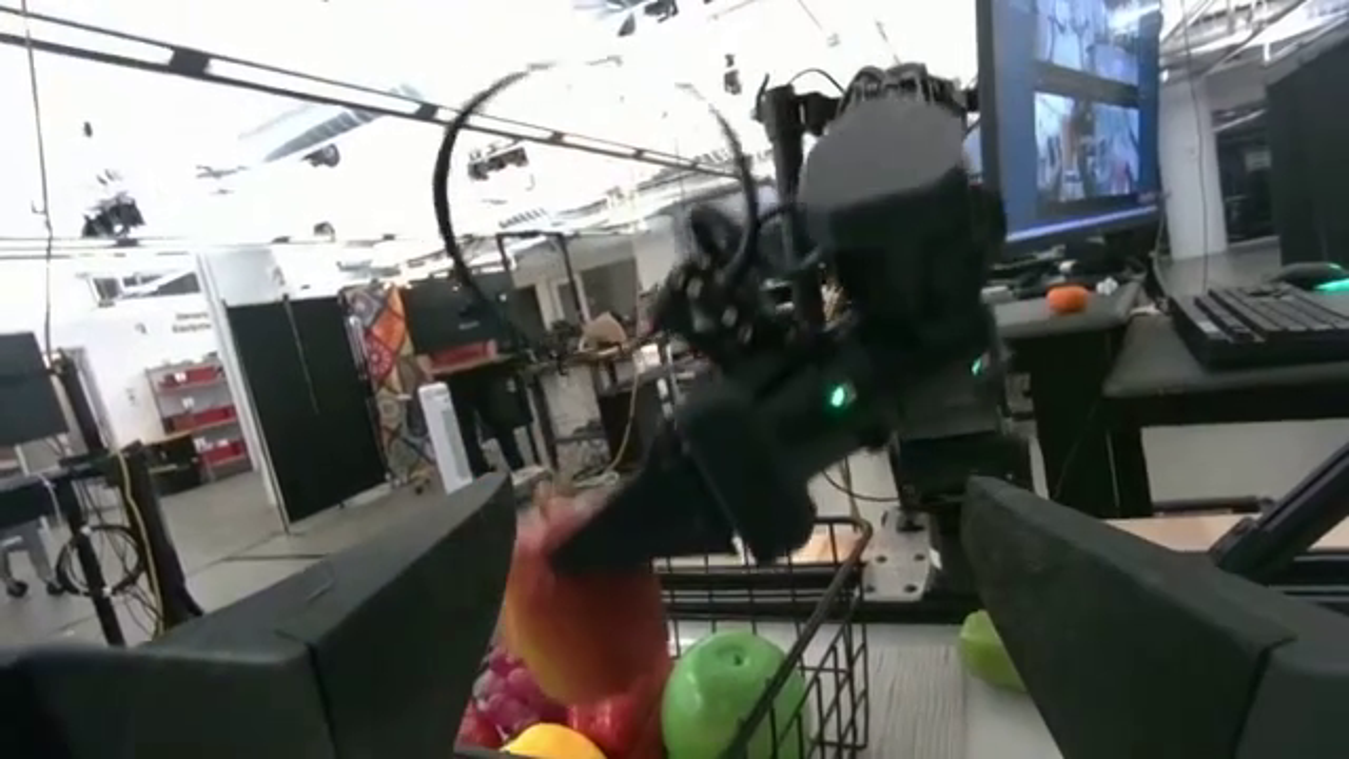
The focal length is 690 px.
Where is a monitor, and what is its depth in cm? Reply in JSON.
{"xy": [30, 403], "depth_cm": 244.8}
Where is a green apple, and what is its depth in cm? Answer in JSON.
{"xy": [724, 673], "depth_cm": 34.6}
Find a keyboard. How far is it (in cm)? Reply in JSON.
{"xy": [1272, 325], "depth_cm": 72.2}
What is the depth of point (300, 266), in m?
4.777
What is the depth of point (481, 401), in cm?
409.9
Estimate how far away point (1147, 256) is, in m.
1.103
